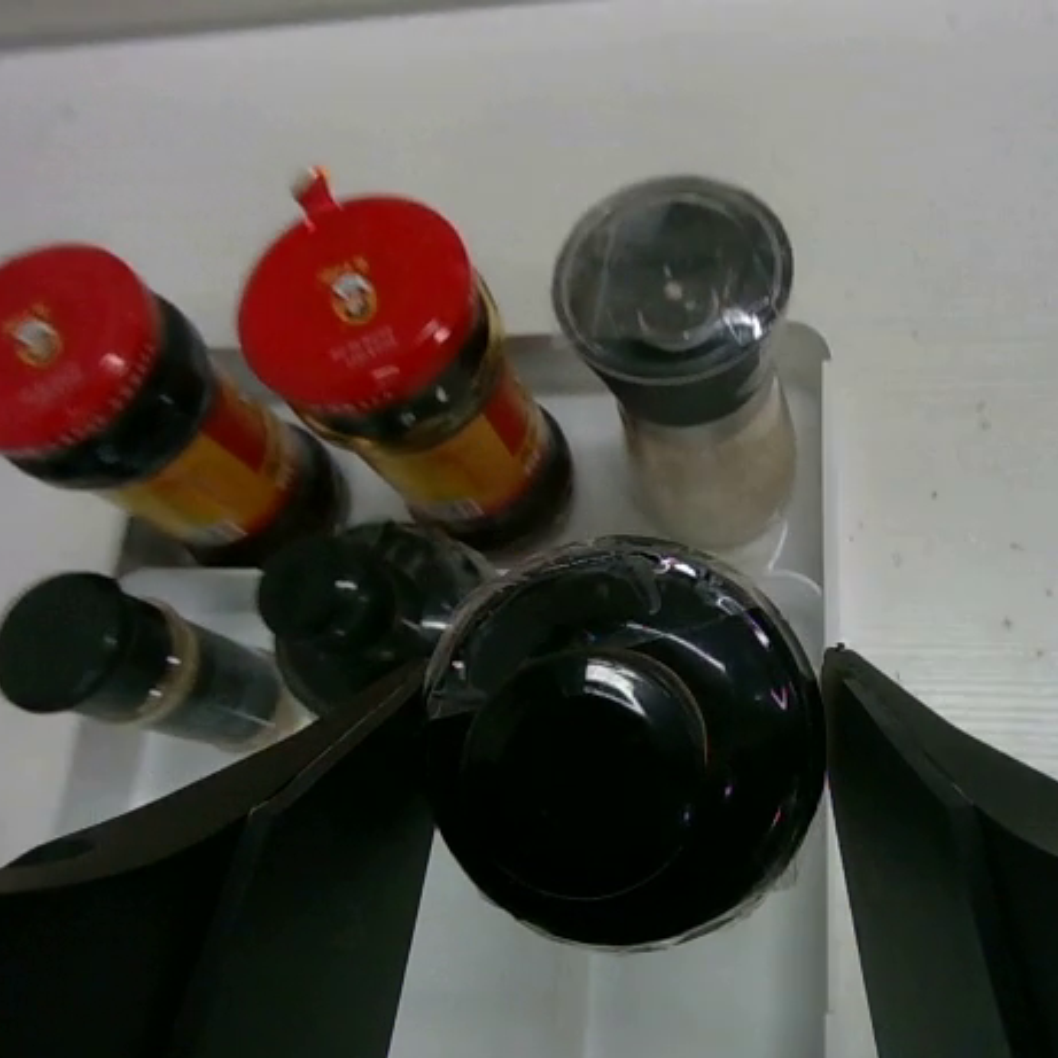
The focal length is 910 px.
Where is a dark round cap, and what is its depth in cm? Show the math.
Position in the image: (76, 648)
Opposite edges: (78, 710), (87, 575)
Apparent span = √((87 - 78)² + (710 - 575)²) = 135 px
Real span ≈ 3.7 cm
Depth = focal length · real span / apparent span = 910 · 3.7 / 135 = 24.9 cm
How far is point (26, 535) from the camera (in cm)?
39.1
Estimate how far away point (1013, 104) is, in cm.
39.9
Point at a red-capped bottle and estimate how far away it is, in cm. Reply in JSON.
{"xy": [72, 372], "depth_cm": 24.3}
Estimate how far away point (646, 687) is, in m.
0.112
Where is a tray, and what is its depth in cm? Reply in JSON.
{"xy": [510, 1015], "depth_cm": 29.8}
